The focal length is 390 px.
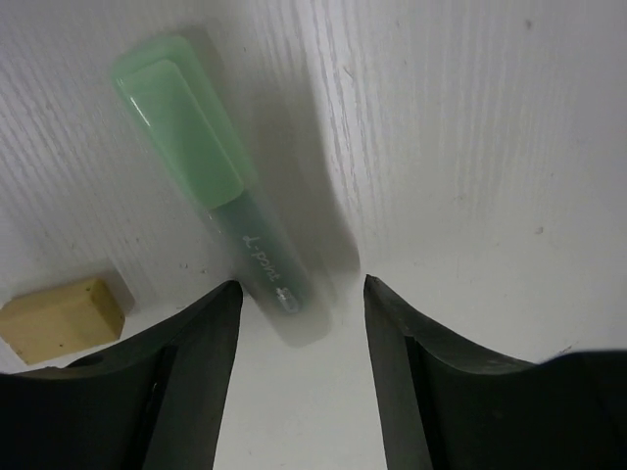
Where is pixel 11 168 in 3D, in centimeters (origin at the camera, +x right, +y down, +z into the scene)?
(-9.1, -2.1, 11.5)

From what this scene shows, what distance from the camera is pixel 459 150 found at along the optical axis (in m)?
0.14

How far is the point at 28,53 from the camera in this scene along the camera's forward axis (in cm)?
10.2

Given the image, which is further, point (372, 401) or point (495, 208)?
point (372, 401)

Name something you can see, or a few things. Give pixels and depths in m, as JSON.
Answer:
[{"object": "green highlighter", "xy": [211, 187], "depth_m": 0.123}]

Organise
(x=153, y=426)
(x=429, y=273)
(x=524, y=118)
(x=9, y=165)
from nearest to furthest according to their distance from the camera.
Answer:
(x=153, y=426), (x=9, y=165), (x=524, y=118), (x=429, y=273)

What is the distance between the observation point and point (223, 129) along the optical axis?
0.12m

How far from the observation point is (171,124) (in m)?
0.11

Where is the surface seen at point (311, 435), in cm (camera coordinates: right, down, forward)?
(-0.2, 11.0, 21.4)

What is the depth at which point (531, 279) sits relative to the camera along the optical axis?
18.8cm

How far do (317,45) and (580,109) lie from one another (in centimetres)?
10.5

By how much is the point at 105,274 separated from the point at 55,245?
19 mm

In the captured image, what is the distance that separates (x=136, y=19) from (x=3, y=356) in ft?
0.44

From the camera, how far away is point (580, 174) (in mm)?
162

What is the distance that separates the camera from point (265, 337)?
6.68 inches

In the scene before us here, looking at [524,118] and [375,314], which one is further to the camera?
[524,118]

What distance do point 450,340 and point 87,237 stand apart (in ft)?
0.39

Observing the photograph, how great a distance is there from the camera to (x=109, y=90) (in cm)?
11.0
